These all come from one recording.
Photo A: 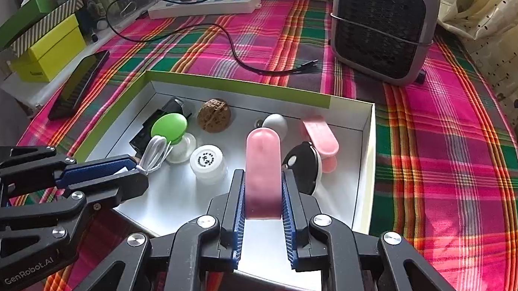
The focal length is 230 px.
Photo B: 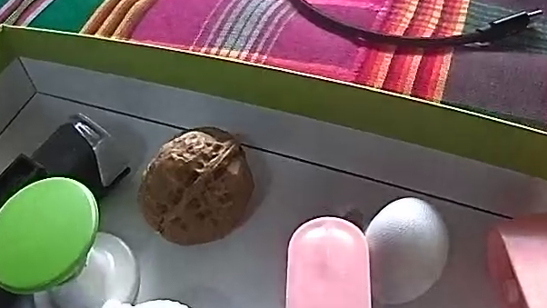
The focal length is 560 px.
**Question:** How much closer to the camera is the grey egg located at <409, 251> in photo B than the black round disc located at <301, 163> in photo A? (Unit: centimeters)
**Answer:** 3.3 cm

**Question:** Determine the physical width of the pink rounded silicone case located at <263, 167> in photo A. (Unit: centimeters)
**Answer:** 1.7 cm

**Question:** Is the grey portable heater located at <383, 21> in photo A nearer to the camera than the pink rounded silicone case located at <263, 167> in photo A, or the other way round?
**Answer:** the pink rounded silicone case

